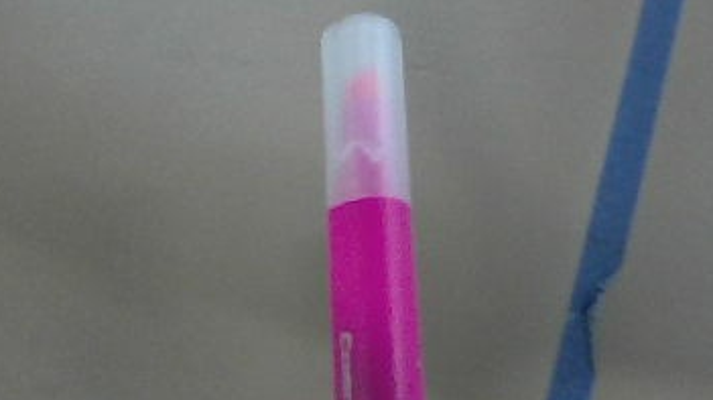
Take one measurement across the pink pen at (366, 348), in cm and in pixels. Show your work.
True size ≈ 1.5 cm
Endpoints: (334, 351), (421, 345)
Apparent size = sqrt((421 - 334)^2 + (351 - 345)^2) = 87 px
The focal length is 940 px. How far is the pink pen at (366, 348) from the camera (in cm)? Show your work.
Distance from the camera = focal length * true size / apparent size = 940 * 1.5 / 87 = 16.2 cm
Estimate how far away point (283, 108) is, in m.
0.23
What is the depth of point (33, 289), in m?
0.22
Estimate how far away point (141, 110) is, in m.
0.23
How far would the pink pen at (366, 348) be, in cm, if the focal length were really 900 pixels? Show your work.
Distance from the camera = focal length * true size / apparent size = 900 * 1.5 / 87 = 15.5 cm
